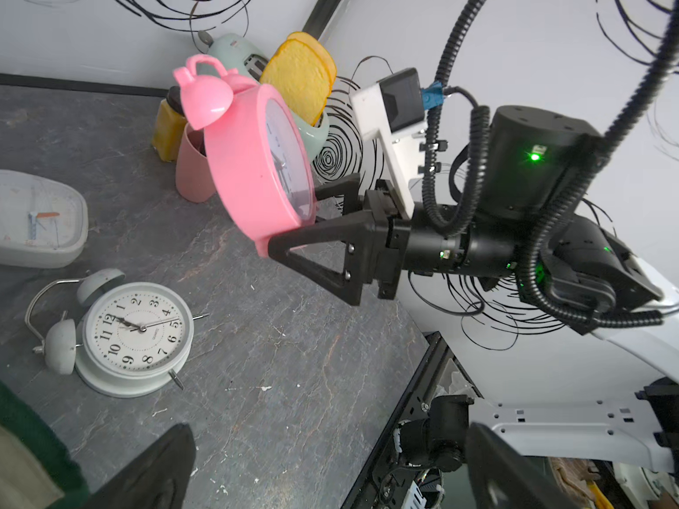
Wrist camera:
Relative to my gripper, is the white twin-bell clock at pixel column 134, row 334 on the left or the right? -> left
What's the camera depth reading for the white twin-bell clock at pixel column 134, row 334? [cm] Leave out the unit. -> 32.0
